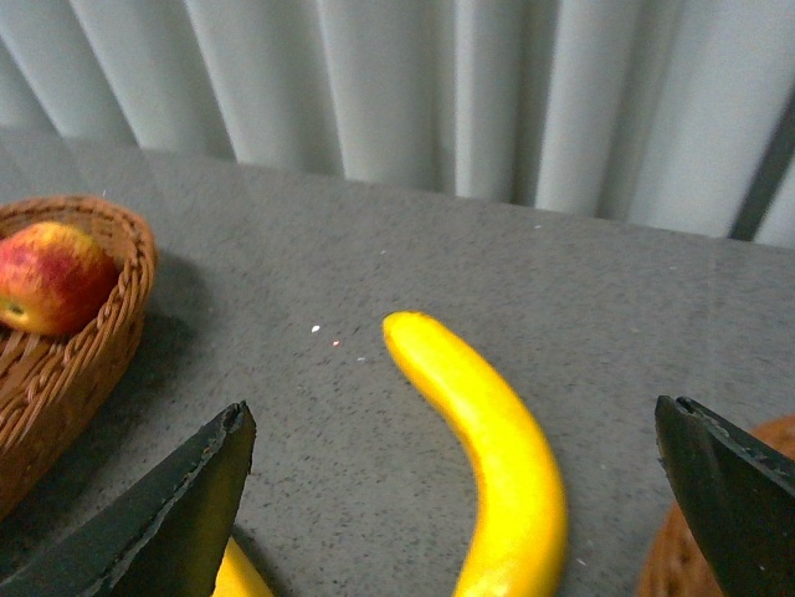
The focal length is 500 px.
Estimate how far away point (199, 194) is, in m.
0.527
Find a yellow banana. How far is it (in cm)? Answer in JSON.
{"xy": [517, 547], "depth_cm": 19.9}
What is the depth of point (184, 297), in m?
0.398
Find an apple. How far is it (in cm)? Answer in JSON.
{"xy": [59, 276], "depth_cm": 32.5}
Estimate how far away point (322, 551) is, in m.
0.237
